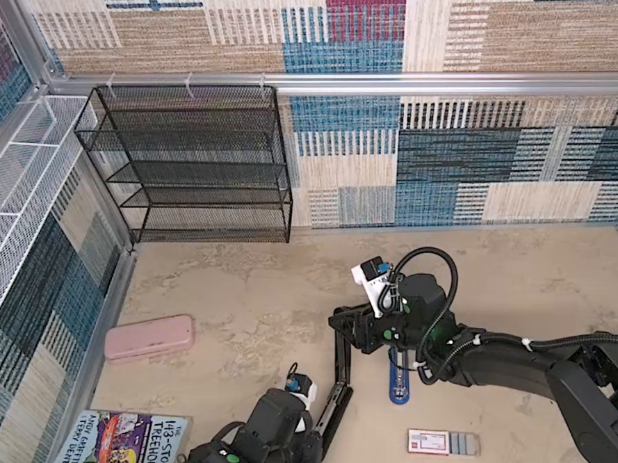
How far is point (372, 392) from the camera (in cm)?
97.1
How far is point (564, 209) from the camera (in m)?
1.265
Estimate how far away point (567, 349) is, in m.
0.587
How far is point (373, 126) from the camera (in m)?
1.084
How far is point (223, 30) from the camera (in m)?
0.906
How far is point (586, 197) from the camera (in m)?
1.240
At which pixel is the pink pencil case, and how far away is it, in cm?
(173, 333), 103.0 cm
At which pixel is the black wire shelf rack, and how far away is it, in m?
(186, 164), 1.133 m
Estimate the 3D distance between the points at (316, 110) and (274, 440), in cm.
65.5
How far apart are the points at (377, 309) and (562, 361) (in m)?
0.337
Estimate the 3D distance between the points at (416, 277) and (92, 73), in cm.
69.7
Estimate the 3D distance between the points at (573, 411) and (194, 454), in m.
0.425
